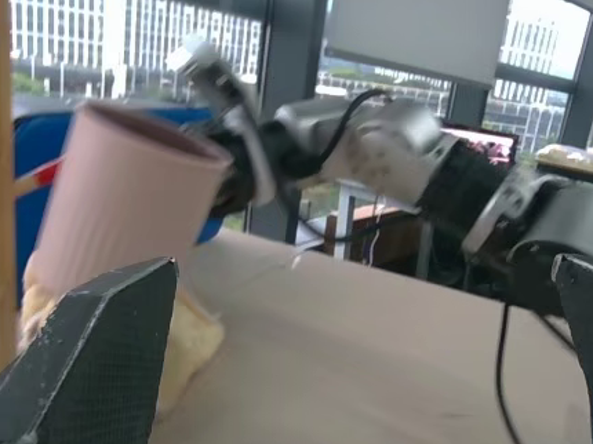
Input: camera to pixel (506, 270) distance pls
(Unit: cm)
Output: That's 35.6 cm.
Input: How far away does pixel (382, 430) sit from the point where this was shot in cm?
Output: Maybe 38.2 cm.
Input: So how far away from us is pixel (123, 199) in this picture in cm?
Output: Its depth is about 29.7 cm.
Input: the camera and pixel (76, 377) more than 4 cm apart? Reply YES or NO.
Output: YES.
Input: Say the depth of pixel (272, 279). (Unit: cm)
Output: Roughly 65.3 cm from the viewpoint.
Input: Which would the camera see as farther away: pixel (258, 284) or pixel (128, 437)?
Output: I'd go with pixel (258, 284).
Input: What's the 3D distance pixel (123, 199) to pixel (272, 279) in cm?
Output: That's roughly 37.1 cm.
